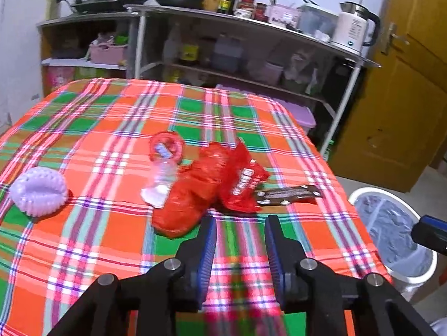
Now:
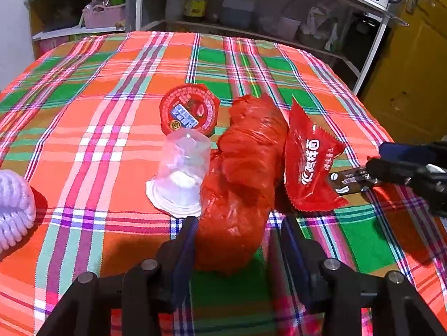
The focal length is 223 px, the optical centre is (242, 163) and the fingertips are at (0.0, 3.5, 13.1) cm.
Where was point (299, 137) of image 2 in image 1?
[238, 167]
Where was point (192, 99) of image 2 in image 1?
[168, 140]
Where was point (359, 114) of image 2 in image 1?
[303, 151]
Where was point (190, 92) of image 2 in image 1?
[168, 136]
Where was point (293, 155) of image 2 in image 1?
[230, 177]
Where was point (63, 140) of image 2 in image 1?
[84, 158]
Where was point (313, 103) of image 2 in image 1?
[261, 144]
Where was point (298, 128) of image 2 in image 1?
[238, 161]
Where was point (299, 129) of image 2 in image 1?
[239, 162]
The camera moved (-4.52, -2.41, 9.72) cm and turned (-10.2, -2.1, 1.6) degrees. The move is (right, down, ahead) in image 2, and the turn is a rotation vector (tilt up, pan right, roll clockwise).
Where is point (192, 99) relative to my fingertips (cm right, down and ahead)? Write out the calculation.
In image 1: (168, 140)
Lens distortion: too large to triangulate
Depth ≈ 15.9 cm
Right of the camera ≈ -3.7 cm
Down from the camera ≈ -4.8 cm
Offset = (right, down, depth) - fingertips = (-3.7, -4.8, 15.9) - (0.0, 3.5, 13.1) = (-3.7, -8.3, 2.8) cm
Would closing now pinch that exact spot? no
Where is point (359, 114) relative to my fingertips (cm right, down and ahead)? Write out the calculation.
In image 1: (303, 151)
Lens distortion: too large to triangulate
Depth ≈ 28.2 cm
Right of the camera ≈ 16.7 cm
Down from the camera ≈ -7.0 cm
Offset = (right, down, depth) - fingertips = (16.7, -7.0, 28.2) - (0.0, 3.5, 13.1) = (16.7, -10.5, 15.1) cm
Would closing now pinch that exact spot? no
